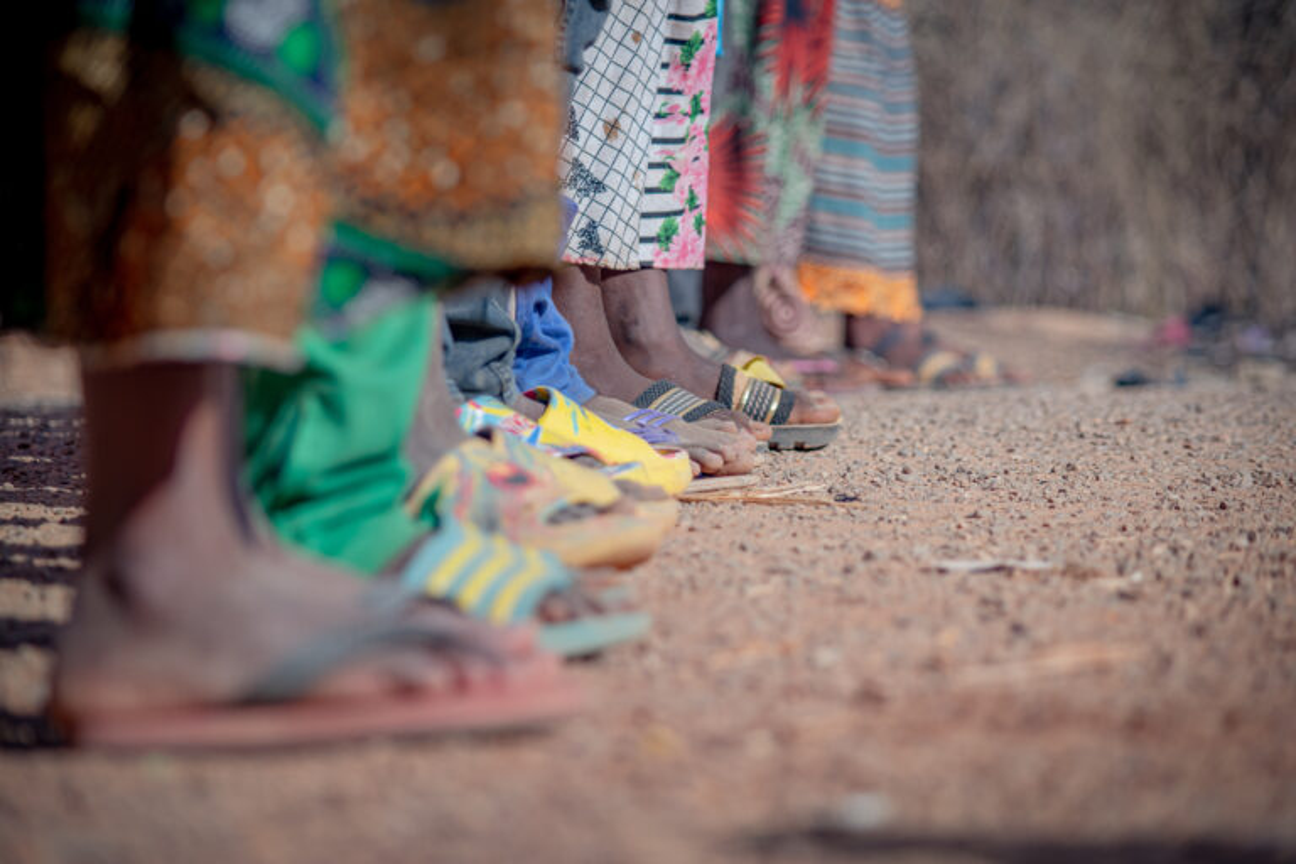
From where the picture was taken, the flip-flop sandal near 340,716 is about 925mm away.
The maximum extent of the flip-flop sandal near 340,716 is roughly 260mm.
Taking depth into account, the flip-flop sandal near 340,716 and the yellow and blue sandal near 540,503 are 299mm apart.
